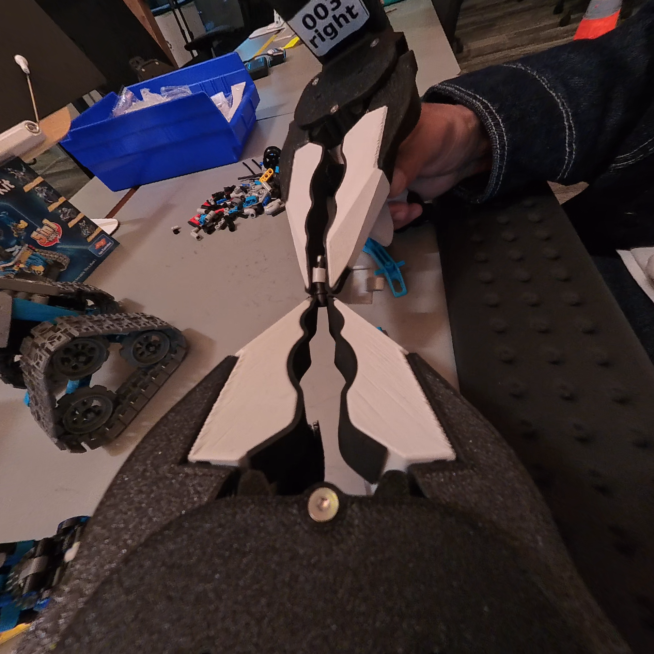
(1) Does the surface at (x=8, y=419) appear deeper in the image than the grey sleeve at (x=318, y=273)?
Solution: Yes
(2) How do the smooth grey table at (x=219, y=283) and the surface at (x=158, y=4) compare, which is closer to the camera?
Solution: smooth grey table at (x=219, y=283)
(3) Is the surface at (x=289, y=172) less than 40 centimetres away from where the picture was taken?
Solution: Yes
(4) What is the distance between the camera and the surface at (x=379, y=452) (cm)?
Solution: 6.7
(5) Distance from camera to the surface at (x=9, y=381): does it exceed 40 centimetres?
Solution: No
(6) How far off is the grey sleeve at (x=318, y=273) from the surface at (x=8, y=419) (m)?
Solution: 0.334
